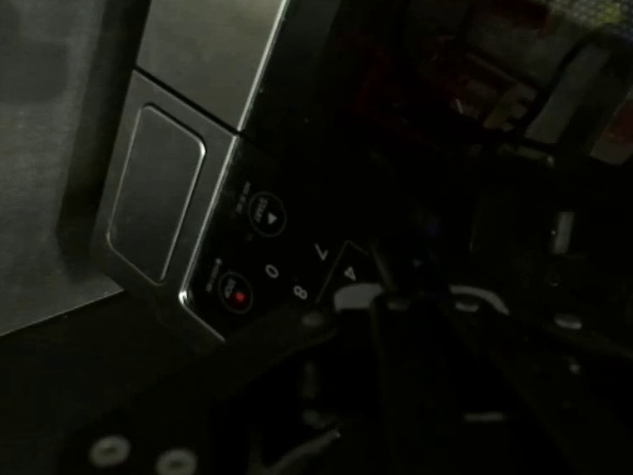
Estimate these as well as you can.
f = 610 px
Measure the straight-line distance from the surface at (138,381) to the surface at (392,2). Measure in cm. A rough figure will do. Answer: approx. 24 cm
What's the z-distance of the surface at (392,2) from the camera in cm? A rough figure will do. Answer: approx. 19 cm
please estimate depth for the surface at (138,381)
Measure in cm. A rough figure will do. Answer: approx. 33 cm
